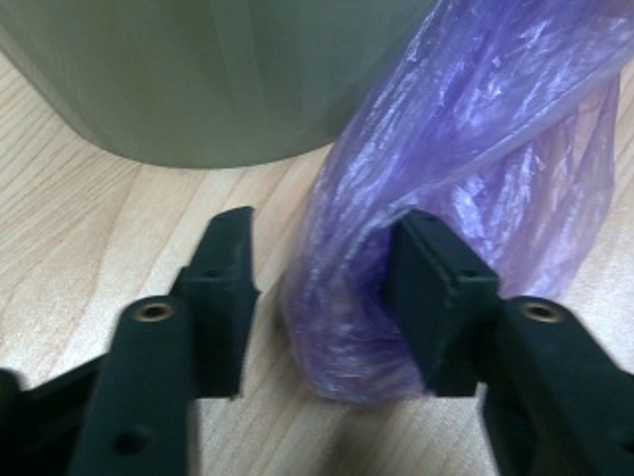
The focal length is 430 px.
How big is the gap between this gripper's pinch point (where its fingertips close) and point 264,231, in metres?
0.023

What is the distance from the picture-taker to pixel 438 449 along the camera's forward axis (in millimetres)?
98

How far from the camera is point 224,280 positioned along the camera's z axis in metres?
0.072

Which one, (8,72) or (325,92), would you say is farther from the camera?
(8,72)

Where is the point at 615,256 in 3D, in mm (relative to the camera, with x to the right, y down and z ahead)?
(79, 5, 120)

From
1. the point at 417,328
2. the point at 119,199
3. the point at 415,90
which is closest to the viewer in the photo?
the point at 417,328

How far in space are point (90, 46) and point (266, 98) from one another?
0.139ft

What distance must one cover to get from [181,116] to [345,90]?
4.4 cm

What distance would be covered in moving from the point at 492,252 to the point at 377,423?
0.047m

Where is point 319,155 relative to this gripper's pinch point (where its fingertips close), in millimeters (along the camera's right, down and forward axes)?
(-1, -34, 23)

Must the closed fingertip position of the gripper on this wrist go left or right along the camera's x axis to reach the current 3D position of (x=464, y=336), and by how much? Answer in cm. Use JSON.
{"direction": "right", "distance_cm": 2.2}

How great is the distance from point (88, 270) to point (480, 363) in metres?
0.104

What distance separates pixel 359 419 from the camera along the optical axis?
10.0 centimetres

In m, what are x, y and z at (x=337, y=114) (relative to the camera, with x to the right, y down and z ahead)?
(0.006, -0.036, 0.124)

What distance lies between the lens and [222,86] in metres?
0.104

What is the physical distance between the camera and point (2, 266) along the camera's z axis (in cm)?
12.0

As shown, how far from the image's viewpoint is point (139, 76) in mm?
100

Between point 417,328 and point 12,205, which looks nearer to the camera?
point 417,328

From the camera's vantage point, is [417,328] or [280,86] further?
[280,86]

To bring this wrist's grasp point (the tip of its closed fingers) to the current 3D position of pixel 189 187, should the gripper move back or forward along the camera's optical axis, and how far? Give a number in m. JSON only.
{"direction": "forward", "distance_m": 0.018}

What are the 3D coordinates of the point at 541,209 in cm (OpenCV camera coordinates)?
(5.4, -0.7, 10.7)

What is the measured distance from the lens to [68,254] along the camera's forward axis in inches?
4.80

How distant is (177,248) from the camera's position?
0.122 metres

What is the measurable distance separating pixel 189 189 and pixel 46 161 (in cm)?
5.3

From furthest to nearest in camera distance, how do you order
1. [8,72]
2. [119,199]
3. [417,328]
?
1. [8,72]
2. [119,199]
3. [417,328]

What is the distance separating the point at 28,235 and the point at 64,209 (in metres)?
0.013

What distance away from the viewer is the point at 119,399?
5.2 cm
